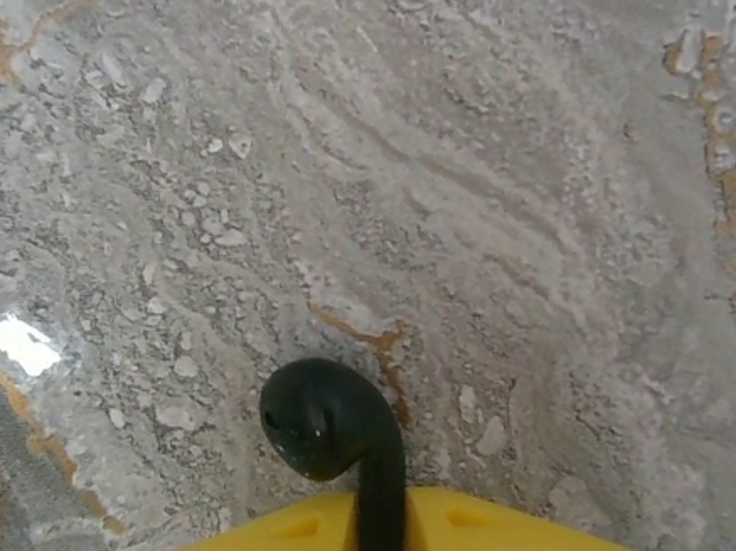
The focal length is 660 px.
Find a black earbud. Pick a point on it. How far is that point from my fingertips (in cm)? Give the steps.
Where the fingertips would meet: at (383, 517), depth ≈ 9.3 cm
Black earbud: at (327, 418), depth ≈ 8.3 cm
Forward = object depth - fingertip depth = 8.3 - 9.3 = -1.0 cm
Right of the fingertips ≈ -0.7 cm
Down from the fingertips ≈ -1.6 cm
Total distance = sqrt(forward^2 + right^2 + down^2) = sqrt((-1.0)^2 + (-0.7)^2 + (-1.6)^2) = 2.0 cm
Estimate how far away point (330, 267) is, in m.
0.089
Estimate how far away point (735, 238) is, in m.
0.083
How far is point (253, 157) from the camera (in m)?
0.088
